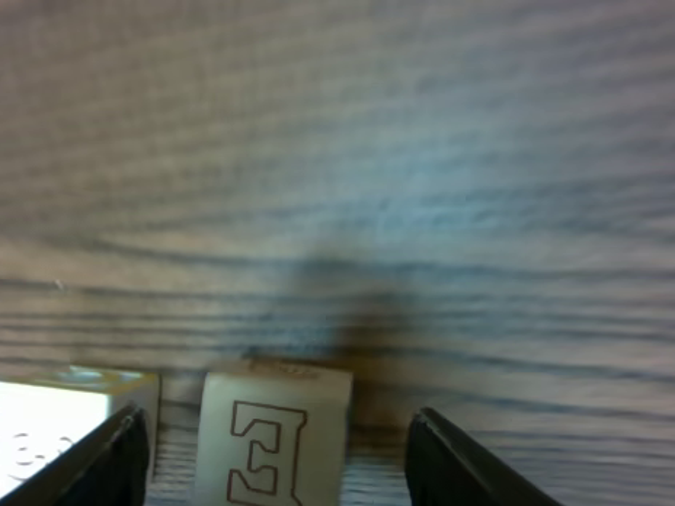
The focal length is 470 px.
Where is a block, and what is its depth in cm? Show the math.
Location: (274, 402)
Endpoints: (199, 438), (346, 451)
Apparent size = √((346 − 199)² + (451 − 438)²) = 148 px
Real size ≈ 3.0 cm
Depth = focal length × real size ÷ apparent size = 470 × 3.0 ÷ 148 = 9.5 cm
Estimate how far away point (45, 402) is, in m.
0.104
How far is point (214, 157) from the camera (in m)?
0.135
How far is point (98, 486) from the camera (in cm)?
7.0
